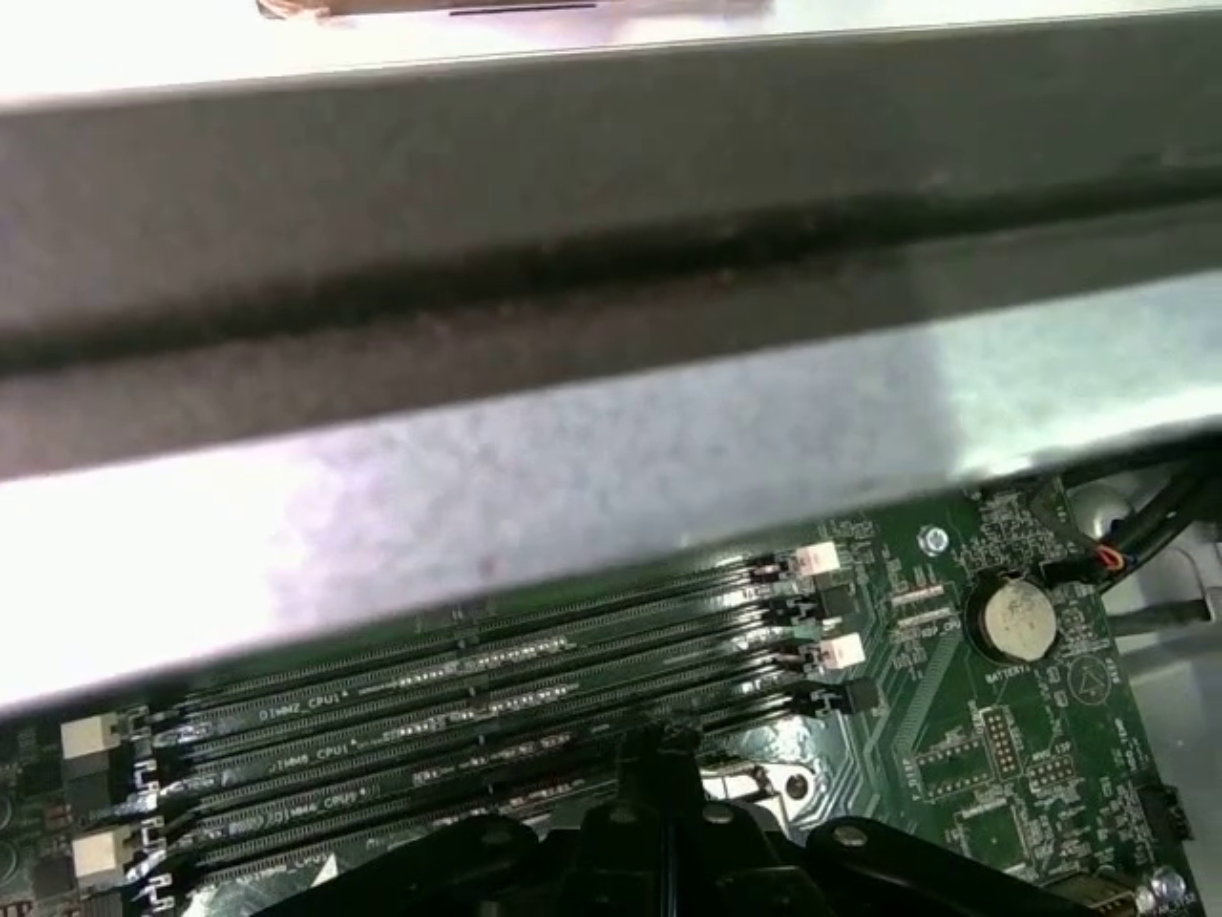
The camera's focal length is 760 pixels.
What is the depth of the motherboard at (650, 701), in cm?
18.0
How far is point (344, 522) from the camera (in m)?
0.025
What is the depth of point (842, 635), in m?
0.166
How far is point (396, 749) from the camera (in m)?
0.161
